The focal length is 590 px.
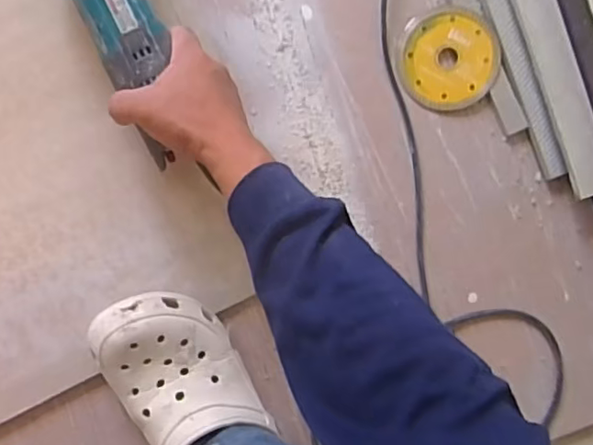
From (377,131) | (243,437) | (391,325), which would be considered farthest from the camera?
(377,131)

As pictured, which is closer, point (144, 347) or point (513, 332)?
point (144, 347)

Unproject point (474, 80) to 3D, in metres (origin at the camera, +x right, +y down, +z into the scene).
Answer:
(0.175, -0.143, 0.620)

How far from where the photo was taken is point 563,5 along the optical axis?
60.1 centimetres

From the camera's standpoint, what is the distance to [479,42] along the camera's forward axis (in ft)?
2.02

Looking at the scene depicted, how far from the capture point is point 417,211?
2.020 ft

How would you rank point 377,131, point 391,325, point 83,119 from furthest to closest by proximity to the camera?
point 377,131 → point 83,119 → point 391,325

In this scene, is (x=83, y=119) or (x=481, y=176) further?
(x=481, y=176)

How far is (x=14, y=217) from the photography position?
51.1 centimetres

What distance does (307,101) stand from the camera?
1.947ft

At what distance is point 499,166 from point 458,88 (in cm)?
9.1

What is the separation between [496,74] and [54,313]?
1.622 feet

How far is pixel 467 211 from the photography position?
629 millimetres

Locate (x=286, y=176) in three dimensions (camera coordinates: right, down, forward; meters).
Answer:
(-0.008, -0.033, 0.421)

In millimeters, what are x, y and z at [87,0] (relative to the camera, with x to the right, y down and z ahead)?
(-167, -177, 450)

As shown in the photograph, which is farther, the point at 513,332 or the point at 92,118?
the point at 513,332

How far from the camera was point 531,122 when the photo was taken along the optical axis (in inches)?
24.62

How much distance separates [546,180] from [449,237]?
115mm

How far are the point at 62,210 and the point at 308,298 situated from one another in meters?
0.28

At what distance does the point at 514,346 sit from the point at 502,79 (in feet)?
0.89

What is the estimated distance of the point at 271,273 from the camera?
1.282 feet

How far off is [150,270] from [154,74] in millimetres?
186

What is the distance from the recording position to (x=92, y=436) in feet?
1.82
